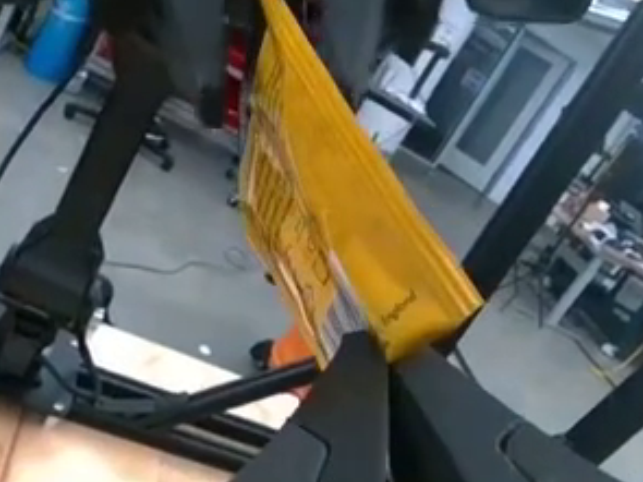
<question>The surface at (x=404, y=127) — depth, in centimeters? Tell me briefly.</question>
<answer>Looking through the camera, the surface at (x=404, y=127) is about 427.4 centimeters away.</answer>
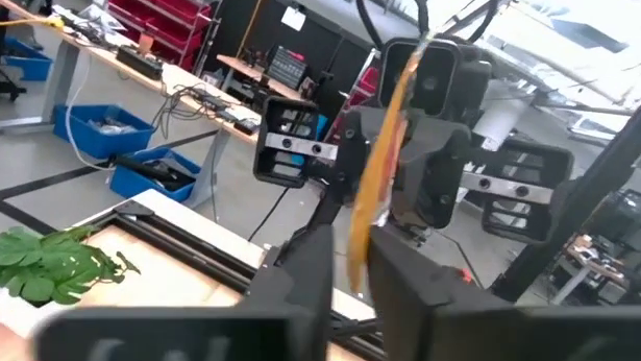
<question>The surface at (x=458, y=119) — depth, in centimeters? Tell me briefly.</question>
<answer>Looking through the camera, the surface at (x=458, y=119) is about 22.0 centimeters away.</answer>
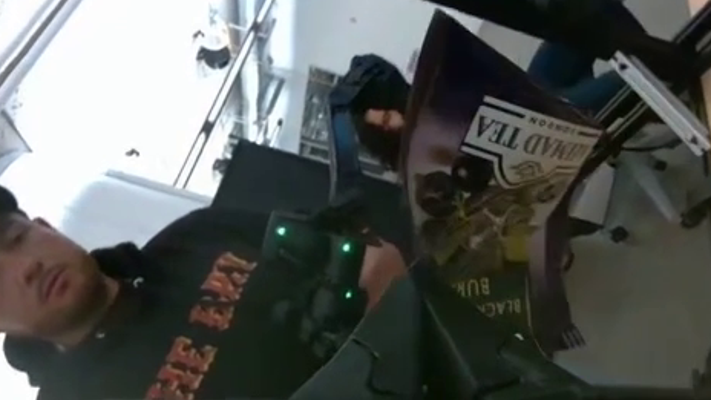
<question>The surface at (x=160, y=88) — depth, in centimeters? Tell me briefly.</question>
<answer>Looking through the camera, the surface at (x=160, y=88) is about 373.5 centimeters away.</answer>
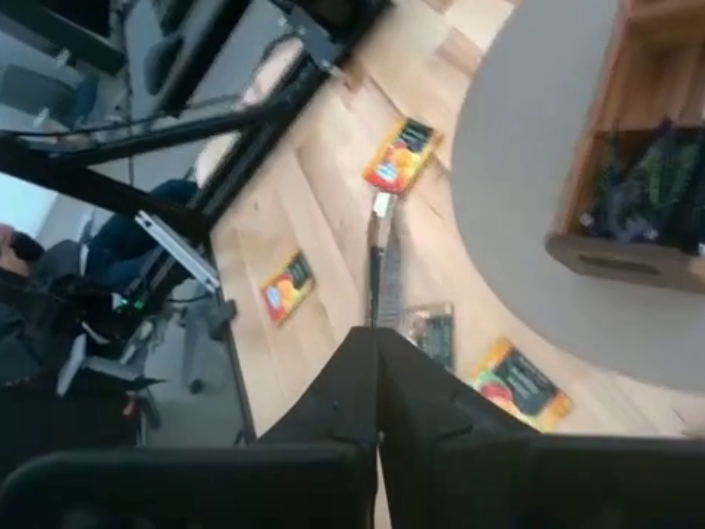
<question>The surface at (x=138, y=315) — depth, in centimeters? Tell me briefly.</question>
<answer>Looking through the camera, the surface at (x=138, y=315) is about 81.5 centimeters away.</answer>
